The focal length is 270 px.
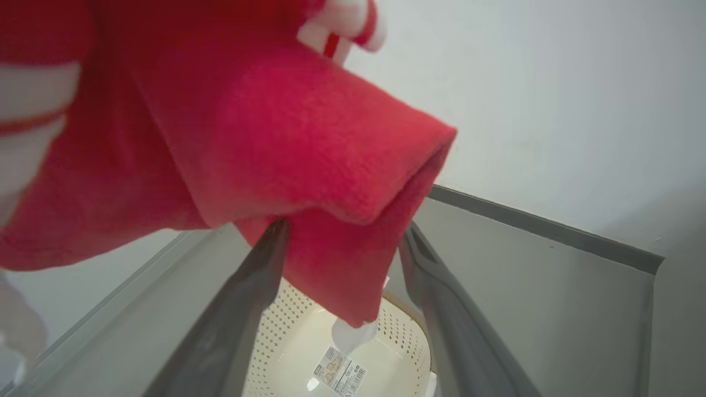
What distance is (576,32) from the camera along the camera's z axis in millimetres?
330

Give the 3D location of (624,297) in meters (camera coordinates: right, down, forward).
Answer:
(0.467, 0.138, 0.449)

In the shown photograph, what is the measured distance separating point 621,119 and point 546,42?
0.15m

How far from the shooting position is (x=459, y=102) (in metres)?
0.50

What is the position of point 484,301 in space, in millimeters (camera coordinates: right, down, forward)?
(248, 160, 511)

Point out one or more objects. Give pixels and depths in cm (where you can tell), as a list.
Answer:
- cloth [248, 138]
- barcode label [339, 372]: 45.5 cm

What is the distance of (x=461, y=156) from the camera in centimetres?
57.7

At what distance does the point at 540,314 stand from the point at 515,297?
0.154ft

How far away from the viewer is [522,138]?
46.6 cm

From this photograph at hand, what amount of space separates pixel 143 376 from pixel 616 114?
0.90m

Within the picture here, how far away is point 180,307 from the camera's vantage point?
598mm

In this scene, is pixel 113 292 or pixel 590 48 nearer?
pixel 590 48

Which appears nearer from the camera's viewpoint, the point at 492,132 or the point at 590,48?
the point at 590,48

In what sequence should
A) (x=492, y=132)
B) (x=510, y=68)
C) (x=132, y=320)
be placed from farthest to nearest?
(x=132, y=320)
(x=492, y=132)
(x=510, y=68)

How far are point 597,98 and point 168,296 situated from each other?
0.89 meters

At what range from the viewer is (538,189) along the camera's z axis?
51.1 cm

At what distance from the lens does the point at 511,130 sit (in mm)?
473

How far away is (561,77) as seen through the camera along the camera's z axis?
373 millimetres
